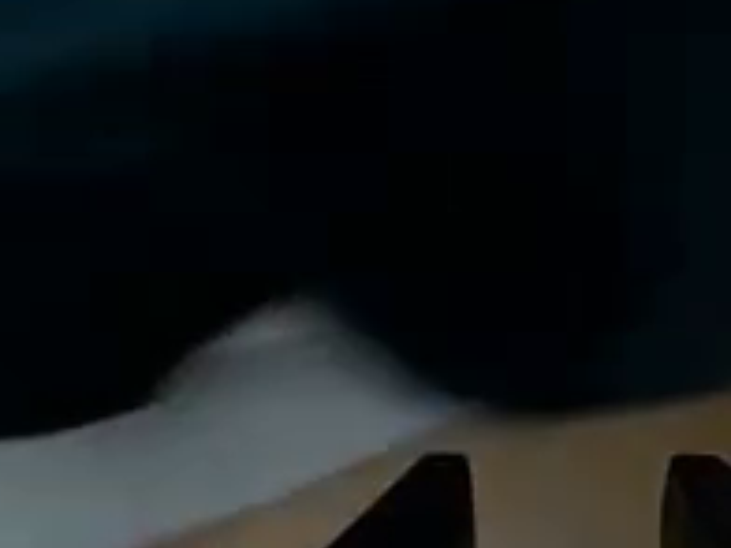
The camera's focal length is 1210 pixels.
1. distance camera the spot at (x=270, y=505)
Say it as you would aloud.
Seven inches
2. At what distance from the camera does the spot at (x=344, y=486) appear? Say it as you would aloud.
Seven inches
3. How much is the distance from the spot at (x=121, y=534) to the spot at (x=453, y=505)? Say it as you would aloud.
Four inches
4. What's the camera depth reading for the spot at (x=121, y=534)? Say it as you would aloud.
Seven inches
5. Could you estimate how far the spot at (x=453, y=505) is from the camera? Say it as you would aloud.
Four inches
